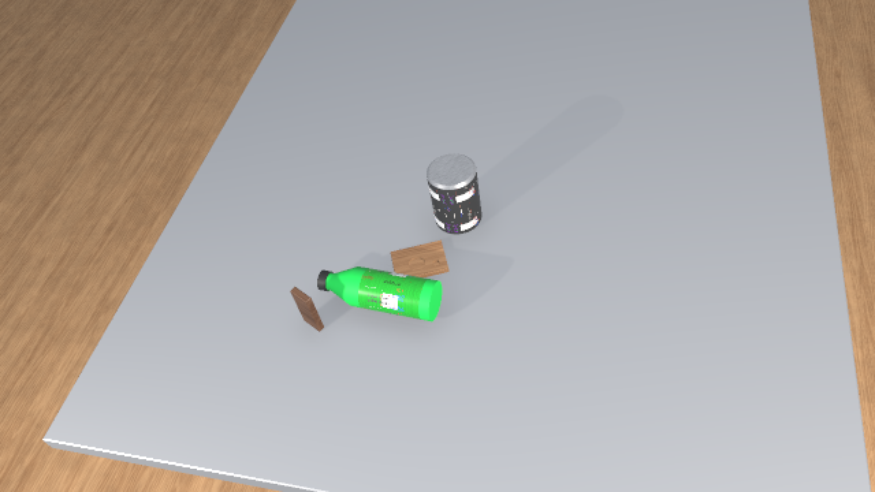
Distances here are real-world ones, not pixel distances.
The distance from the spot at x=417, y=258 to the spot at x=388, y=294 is 11.2 centimeters.
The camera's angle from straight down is 40°.
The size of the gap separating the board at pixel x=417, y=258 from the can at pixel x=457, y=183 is 1.9 centimeters.
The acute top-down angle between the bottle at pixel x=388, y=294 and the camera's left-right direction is 17°.
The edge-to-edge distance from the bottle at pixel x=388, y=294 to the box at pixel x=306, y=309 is 3.4 centimeters.
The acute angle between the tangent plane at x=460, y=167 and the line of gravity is 90°.
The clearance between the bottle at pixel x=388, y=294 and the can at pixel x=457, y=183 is 11.2 centimeters.
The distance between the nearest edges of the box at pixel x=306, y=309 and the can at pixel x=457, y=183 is 23.7 centimeters.
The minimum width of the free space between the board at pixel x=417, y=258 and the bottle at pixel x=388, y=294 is 1.2 centimeters.
